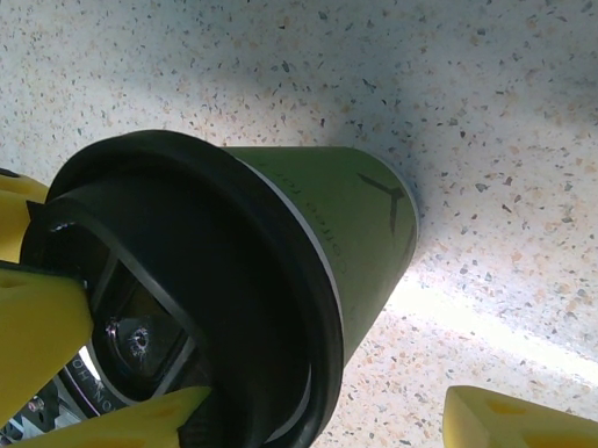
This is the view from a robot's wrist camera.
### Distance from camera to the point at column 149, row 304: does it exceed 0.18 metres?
No

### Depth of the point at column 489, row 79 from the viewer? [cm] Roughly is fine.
16 centimetres

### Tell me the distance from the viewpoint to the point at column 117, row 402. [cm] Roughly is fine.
11 centimetres

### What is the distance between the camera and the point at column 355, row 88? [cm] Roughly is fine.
19 centimetres

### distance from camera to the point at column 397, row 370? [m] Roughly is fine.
0.21 metres

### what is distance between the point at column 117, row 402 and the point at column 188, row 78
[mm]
167 millimetres

